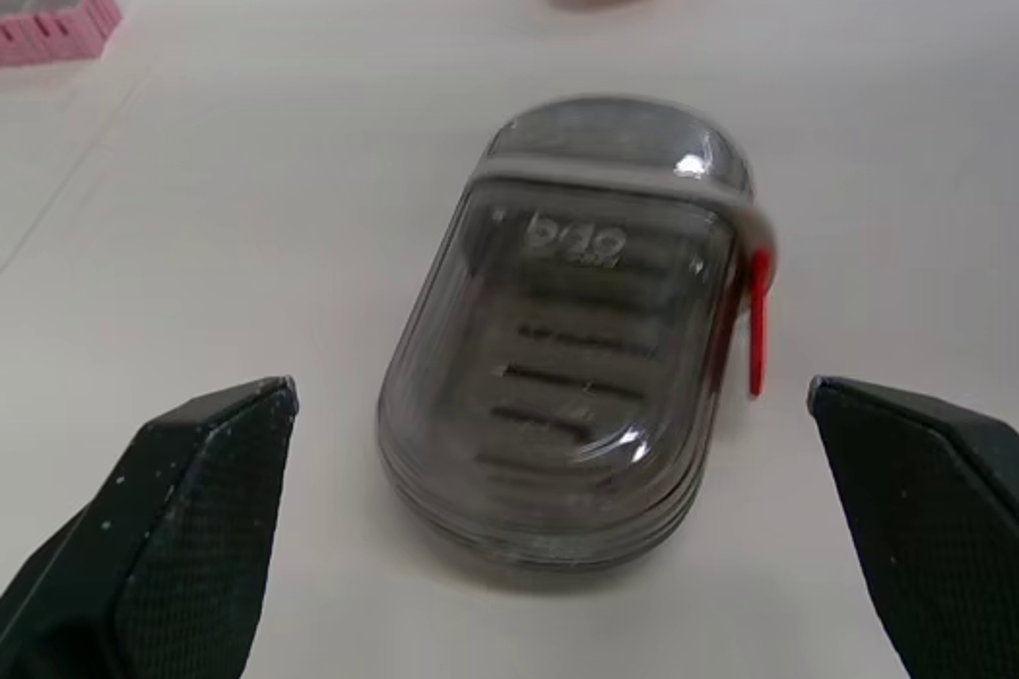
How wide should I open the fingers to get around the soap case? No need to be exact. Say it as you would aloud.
seventy millimetres
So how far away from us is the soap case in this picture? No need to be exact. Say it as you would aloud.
one hundred fifty-five millimetres
